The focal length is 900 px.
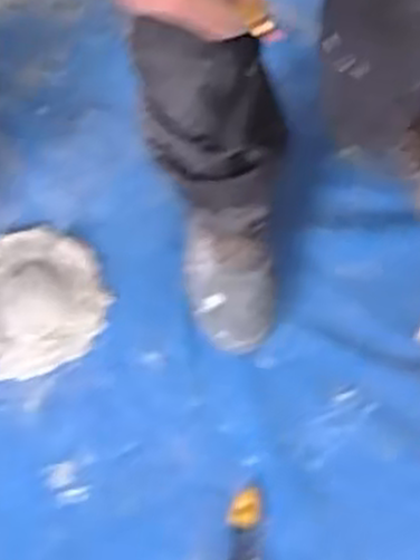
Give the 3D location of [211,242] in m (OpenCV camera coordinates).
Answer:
(0.003, -0.046, 1.118)

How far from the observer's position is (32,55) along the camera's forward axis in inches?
52.27

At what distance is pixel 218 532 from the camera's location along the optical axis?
41.78 inches

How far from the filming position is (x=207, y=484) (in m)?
1.082

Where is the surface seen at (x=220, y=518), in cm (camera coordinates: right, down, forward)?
(1.3, 28.8, 106.7)

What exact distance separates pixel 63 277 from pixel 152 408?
0.212 m

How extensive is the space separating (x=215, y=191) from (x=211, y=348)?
0.676 ft

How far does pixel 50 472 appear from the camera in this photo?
3.695 ft

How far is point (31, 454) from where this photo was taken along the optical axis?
1135 mm

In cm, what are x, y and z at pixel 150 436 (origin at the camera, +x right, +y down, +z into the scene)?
(-7.4, 19.6, 111.5)

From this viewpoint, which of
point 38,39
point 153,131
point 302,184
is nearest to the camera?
point 153,131

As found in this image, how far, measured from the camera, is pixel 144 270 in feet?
3.882

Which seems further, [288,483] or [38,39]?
[38,39]

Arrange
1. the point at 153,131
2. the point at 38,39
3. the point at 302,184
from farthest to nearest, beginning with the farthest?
the point at 38,39 → the point at 302,184 → the point at 153,131

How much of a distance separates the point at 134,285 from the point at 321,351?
0.850 feet

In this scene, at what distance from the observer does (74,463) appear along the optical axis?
3.679 ft

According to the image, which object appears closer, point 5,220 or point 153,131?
point 153,131

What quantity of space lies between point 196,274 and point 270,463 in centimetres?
25.3

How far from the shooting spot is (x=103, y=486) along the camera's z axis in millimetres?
1108

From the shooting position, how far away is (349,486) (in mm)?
1073

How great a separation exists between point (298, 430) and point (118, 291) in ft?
0.976

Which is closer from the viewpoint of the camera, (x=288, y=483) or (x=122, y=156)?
(x=288, y=483)

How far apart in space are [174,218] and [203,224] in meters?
0.070
